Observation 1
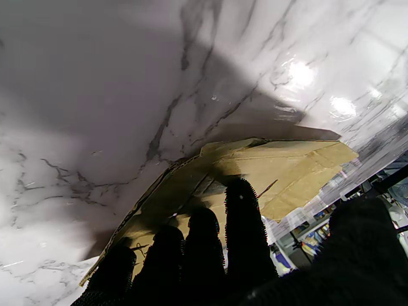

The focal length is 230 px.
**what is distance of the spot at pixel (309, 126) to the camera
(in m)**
0.160 metres or so.

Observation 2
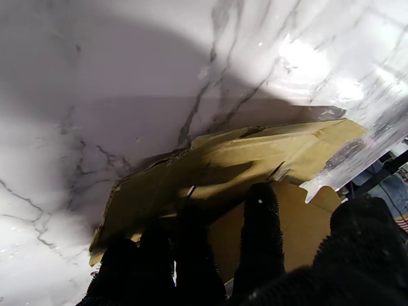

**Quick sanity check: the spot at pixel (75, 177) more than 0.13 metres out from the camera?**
no

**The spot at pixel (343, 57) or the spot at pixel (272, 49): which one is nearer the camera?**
The spot at pixel (272, 49) is nearer the lens.

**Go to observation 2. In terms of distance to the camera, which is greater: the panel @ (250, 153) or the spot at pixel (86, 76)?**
The panel @ (250, 153) is further.

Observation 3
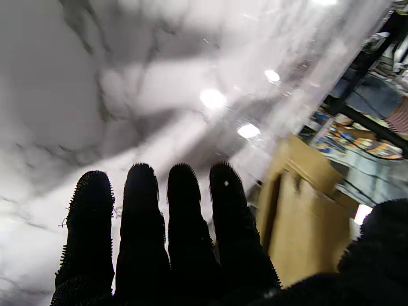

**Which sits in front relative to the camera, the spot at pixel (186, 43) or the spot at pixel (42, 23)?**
The spot at pixel (42, 23), by the look of it.

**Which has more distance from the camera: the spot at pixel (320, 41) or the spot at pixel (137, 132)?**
That's the spot at pixel (320, 41).

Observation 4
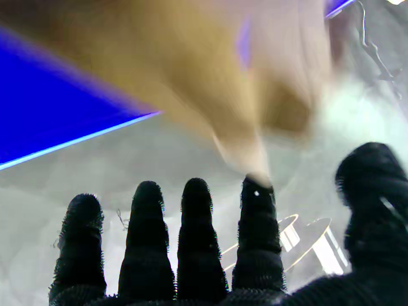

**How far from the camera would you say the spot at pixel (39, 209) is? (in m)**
The spot at pixel (39, 209) sits about 0.465 metres away.

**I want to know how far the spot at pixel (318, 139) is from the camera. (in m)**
0.777 metres from the camera.

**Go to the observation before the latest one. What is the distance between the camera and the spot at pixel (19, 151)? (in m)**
The spot at pixel (19, 151) sits about 0.107 metres away.

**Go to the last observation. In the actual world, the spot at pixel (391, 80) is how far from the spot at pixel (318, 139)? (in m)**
approx 0.464 metres

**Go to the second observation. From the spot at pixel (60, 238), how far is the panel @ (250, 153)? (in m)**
It comes to 0.110 metres.

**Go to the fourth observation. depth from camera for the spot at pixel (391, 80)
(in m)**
That's 0.937 metres.

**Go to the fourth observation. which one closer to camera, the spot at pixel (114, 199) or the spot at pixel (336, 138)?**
Closer: the spot at pixel (114, 199)

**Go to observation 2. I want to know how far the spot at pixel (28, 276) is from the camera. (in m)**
Estimated at 0.131 metres.

